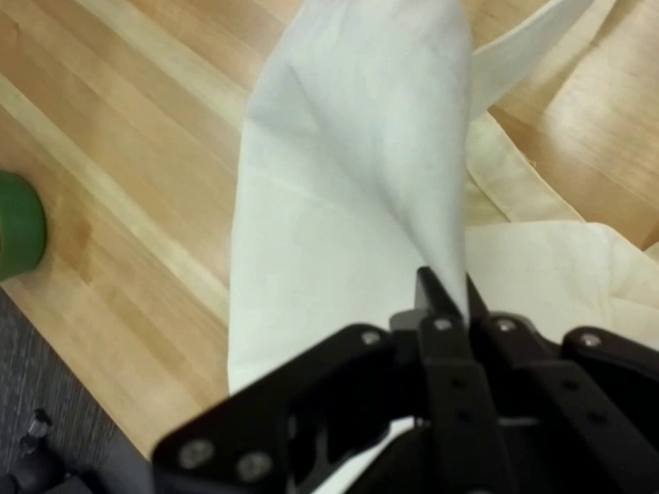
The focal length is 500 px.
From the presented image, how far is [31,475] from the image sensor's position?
219.0 cm

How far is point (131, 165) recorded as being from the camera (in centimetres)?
42.0

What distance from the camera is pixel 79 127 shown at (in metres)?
0.445

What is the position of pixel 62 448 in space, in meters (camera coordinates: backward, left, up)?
(-2.329, 1.195, -0.907)

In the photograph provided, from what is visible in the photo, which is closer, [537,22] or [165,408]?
[537,22]

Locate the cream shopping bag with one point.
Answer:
(341, 226)

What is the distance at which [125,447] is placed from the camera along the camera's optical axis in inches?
82.32

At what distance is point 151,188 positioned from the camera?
1.358 feet

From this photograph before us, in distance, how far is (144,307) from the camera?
43.9 centimetres

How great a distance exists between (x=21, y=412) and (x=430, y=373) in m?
2.906

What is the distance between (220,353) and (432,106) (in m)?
0.296

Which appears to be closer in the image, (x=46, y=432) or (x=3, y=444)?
(x=46, y=432)

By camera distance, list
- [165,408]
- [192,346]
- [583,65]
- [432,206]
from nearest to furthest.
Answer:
1. [432,206]
2. [583,65]
3. [192,346]
4. [165,408]

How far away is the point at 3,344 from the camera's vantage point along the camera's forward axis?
2493 mm

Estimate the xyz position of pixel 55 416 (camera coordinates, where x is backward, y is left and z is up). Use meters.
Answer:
(-2.330, 1.228, -0.764)

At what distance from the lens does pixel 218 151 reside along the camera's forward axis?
14.70 inches

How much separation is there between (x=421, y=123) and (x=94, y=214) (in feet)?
1.220

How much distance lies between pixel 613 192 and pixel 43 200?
18.67 inches

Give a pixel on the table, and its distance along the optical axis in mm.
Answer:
(142,138), 410 mm
